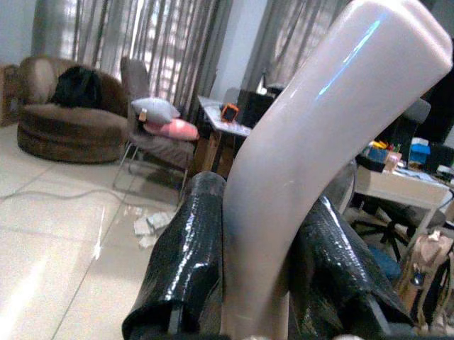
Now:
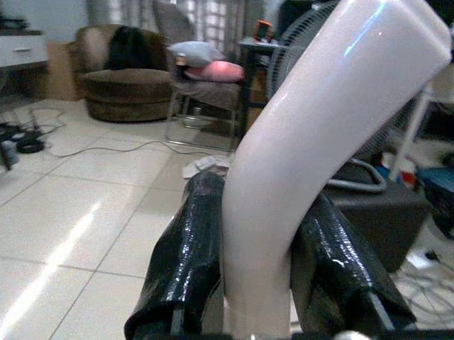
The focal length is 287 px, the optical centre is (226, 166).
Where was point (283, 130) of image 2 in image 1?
moved
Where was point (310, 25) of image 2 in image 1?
hidden
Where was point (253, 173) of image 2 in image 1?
moved
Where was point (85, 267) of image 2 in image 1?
out of view
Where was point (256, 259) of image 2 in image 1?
moved
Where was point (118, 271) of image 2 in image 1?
out of view
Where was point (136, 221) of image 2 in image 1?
[88, 285]
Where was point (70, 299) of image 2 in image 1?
out of view
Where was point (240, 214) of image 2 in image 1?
moved
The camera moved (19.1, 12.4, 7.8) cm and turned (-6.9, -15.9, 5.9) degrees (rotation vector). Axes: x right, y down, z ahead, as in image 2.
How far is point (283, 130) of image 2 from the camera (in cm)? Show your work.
Same point in image 1: it moved, so can't triangulate
Depth by eye ≈ 6.3 cm
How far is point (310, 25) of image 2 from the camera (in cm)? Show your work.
Same point in image 1: hidden, so can't triangulate
Depth by eye ≈ 73.7 cm
